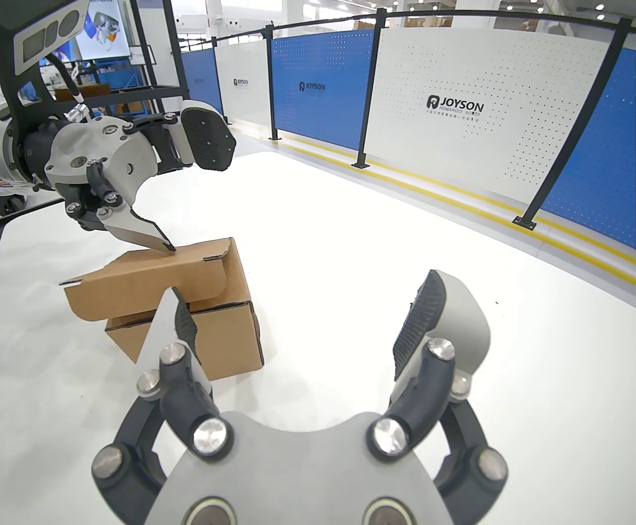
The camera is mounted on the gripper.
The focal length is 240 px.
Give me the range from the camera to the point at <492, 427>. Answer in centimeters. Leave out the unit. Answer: 16.4
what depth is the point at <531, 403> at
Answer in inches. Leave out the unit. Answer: 6.8
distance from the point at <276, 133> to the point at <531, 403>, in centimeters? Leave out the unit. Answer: 343.9
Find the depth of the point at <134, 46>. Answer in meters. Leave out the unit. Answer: 2.882
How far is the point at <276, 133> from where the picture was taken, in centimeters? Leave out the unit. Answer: 305.5
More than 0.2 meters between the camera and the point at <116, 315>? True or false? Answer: False.
